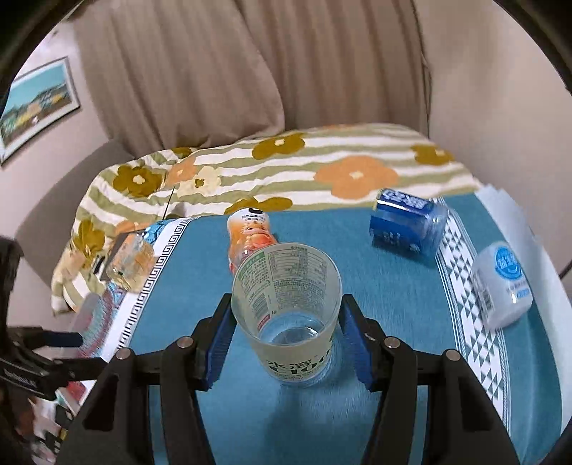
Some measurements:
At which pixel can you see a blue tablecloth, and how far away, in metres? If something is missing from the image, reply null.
x=393, y=304, 0.202 m
